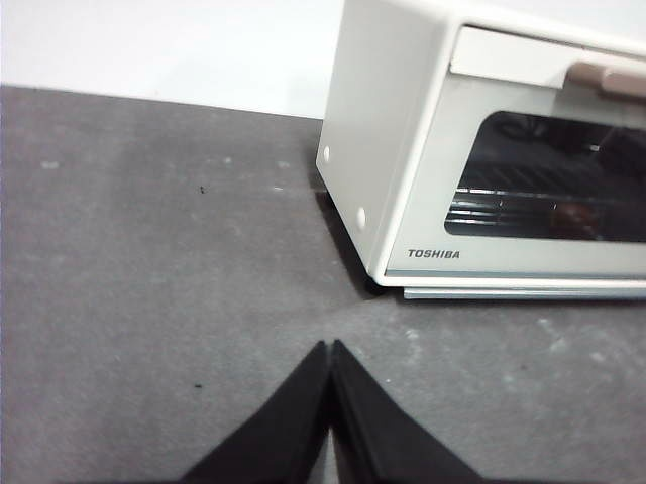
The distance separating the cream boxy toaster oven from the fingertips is 18 cm.
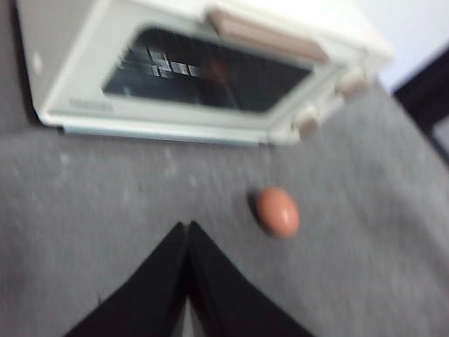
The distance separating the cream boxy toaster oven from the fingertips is 23 cm.
